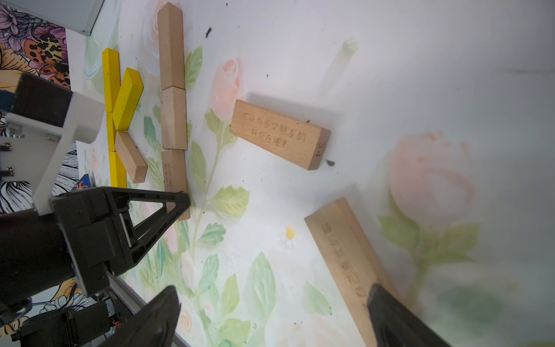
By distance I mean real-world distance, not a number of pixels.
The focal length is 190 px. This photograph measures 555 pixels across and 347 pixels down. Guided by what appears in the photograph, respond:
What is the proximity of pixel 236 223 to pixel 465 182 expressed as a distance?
158 mm

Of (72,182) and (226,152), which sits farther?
(72,182)

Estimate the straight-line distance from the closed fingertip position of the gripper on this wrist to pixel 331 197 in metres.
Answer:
0.063

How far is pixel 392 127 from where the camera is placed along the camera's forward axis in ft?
0.341

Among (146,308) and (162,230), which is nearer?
(146,308)

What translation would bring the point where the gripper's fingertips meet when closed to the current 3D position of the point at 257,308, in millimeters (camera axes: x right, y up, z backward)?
(-14, -56, -79)

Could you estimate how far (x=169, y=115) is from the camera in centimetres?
21.0

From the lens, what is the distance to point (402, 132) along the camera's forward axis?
0.101m

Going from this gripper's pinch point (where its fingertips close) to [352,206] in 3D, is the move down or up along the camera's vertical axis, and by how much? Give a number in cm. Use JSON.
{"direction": "up", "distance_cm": 3.6}

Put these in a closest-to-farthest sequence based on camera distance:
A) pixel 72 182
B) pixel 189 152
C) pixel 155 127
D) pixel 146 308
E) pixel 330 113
pixel 146 308
pixel 330 113
pixel 189 152
pixel 155 127
pixel 72 182

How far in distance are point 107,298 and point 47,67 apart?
23.95 inches

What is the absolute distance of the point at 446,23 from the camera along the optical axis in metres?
0.089

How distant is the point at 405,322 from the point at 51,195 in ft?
0.751

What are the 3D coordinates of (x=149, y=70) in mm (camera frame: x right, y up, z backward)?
(-165, 138, -260)

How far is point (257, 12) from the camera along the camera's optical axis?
0.149 metres

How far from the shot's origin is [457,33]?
0.087 meters

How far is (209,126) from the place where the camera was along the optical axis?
0.195m

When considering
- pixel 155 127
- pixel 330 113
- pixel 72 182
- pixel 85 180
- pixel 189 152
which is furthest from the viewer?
pixel 72 182

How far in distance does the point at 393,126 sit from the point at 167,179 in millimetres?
219

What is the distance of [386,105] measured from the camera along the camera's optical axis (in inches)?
4.12

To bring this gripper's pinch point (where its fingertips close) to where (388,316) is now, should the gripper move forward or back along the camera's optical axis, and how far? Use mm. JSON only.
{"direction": "back", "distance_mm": 18}

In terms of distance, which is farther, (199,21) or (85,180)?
(85,180)

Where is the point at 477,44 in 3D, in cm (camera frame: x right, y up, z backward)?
(8.8, 5.5, -8.4)

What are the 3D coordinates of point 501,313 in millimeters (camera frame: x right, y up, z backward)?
(101, -54, -85)

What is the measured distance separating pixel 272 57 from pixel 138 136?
0.259 metres

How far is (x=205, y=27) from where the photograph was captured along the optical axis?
0.186 metres

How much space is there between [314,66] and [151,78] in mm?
236
